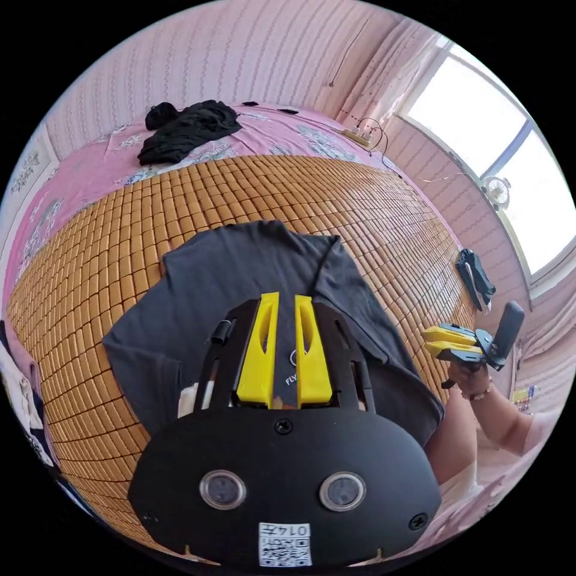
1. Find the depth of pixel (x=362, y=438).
Approximately 40 millimetres
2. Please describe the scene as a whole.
The scene is an indoor room with pink patterned walls and a bright window on the right. A dark garment lies on a tan mat made of small tiles, with pink floral fabric and a heap of black clothing beyond it. A gripper with yellow jaws occupies the foreground, and a person's hand holds another yellow and black device at the right.
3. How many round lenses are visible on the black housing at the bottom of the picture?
Two lenses
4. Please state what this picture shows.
A fisheye view shows a gripper with yellow jaws above a dark gray garment spread on a tan tiled mat, with a person holding a similar device at the right.
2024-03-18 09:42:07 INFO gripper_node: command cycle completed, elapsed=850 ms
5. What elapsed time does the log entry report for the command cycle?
850 ms
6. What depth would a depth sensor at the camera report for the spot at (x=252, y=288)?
Approximately 232 millimetres
